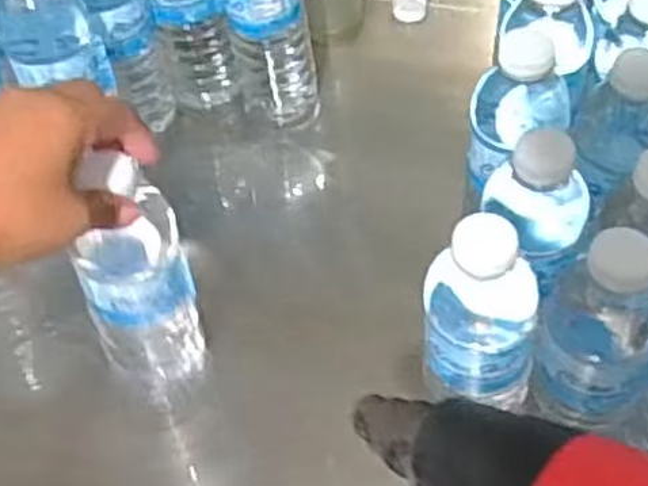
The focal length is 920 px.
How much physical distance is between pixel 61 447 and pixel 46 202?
23.8cm

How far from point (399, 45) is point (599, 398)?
467 mm

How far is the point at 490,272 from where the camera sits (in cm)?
43.8

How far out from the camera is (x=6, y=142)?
1.325ft

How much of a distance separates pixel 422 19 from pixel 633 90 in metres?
0.373

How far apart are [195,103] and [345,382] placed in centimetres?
27.5

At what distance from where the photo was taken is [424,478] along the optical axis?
406mm

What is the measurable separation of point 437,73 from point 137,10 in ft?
1.000

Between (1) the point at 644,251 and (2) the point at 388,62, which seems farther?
(2) the point at 388,62

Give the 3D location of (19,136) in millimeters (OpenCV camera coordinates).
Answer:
(-130, -46, 407)

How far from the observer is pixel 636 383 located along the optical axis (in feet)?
1.577

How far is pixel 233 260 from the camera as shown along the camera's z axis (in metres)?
0.894

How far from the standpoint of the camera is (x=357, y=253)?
906 millimetres

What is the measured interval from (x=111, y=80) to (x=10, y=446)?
25.4cm

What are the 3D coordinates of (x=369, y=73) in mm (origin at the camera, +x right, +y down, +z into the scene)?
(44, -161, 874)

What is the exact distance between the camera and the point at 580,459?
1.140 ft

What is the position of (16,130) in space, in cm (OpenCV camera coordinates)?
(-13.1, -4.8, 40.7)

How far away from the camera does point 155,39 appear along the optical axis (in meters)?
0.714

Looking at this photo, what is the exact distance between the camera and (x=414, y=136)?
885mm
